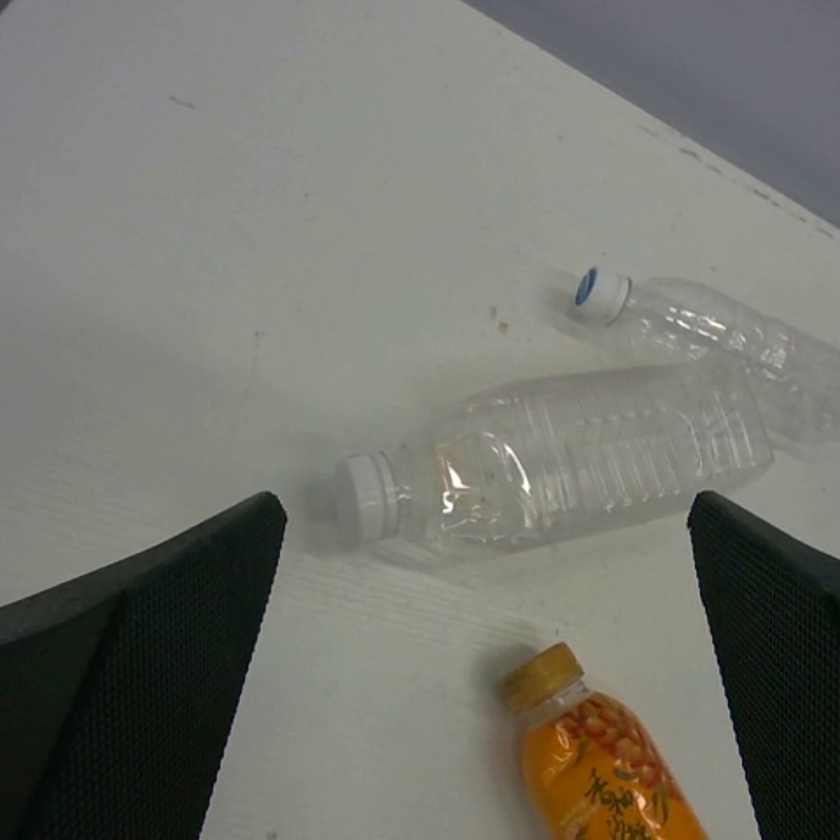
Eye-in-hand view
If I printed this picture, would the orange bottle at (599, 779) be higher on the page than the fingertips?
No.

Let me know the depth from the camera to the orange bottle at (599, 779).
Around 297 millimetres.

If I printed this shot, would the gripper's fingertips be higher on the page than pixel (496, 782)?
Yes.

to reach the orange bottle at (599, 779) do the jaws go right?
Yes.

